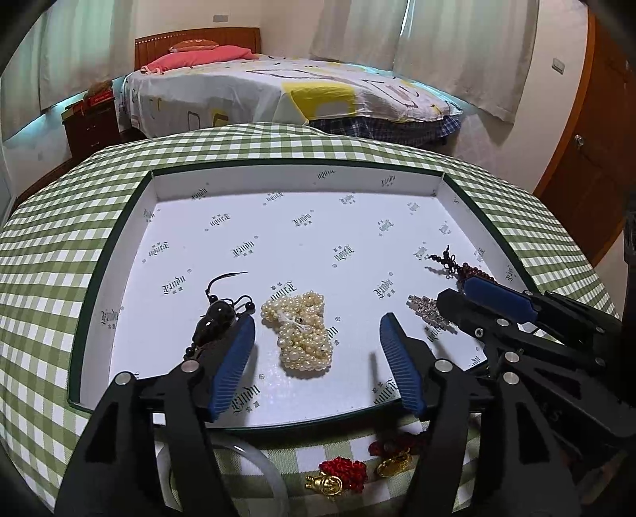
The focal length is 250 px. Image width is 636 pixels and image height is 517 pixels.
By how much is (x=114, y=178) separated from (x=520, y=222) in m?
0.618

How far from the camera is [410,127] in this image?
2.750 feet

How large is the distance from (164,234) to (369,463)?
8.70 inches

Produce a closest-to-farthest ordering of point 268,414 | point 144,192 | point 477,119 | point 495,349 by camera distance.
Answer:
point 495,349 < point 268,414 < point 144,192 < point 477,119

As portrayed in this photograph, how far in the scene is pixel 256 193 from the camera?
0.755ft

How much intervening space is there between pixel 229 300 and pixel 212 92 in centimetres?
63.2

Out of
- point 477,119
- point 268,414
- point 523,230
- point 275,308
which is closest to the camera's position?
point 268,414

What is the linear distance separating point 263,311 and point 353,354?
59mm

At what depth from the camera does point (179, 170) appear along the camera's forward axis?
19.5 centimetres

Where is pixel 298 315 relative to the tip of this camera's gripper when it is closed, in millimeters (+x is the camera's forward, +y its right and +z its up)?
(3, -11, 2)

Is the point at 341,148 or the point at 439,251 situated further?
the point at 341,148

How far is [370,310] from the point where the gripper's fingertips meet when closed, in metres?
0.046

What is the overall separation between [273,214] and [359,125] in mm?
499

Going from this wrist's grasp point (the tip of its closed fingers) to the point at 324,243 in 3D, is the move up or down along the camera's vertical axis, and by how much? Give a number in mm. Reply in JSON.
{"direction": "up", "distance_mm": 45}

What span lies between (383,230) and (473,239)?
0.108m

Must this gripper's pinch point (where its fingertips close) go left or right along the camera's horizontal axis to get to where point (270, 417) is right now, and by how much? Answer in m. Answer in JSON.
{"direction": "left", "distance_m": 0.025}

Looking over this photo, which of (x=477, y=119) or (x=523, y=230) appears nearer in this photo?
(x=523, y=230)

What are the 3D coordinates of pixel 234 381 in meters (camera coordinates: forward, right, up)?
(0.083, -0.033, -0.049)

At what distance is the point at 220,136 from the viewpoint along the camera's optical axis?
326 millimetres

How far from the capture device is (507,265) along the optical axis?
18.3 cm

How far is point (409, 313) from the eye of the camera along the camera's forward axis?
16.1cm

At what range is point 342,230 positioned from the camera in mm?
209

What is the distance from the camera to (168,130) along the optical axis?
78.6 cm

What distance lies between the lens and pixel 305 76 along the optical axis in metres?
0.531

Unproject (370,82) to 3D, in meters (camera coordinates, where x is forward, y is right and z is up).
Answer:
(0.816, 0.219, 0.726)

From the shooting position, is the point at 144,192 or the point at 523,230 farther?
the point at 523,230

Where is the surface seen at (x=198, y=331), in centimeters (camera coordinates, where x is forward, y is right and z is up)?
(12.0, -6.6, -4.2)
